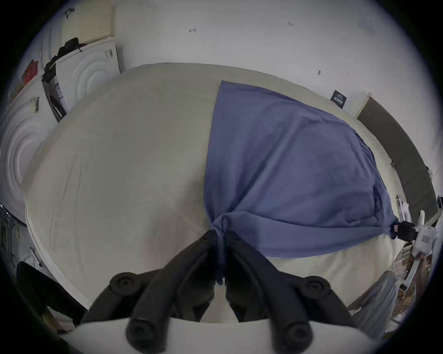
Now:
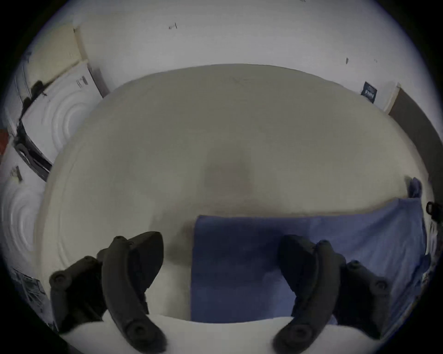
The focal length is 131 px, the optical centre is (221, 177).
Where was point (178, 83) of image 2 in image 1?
[193, 69]
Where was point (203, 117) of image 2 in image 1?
[213, 82]
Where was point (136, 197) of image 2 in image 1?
[180, 97]
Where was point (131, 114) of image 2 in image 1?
[163, 77]
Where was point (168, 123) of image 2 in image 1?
[193, 82]
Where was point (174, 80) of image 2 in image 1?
[189, 67]
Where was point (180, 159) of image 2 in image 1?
[203, 90]
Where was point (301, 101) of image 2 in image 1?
[267, 87]
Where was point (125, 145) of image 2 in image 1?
[166, 86]
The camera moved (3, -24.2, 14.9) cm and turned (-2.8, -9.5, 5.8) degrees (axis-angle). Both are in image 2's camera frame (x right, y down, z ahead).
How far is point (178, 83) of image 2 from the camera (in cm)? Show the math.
Same point in image 1: (193, 69)
Lens distortion: too large to triangulate
Estimated depth: about 35.1 cm
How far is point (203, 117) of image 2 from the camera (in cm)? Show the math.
Same point in image 1: (213, 82)
Lens distortion: too large to triangulate
Estimated depth: about 21.6 cm
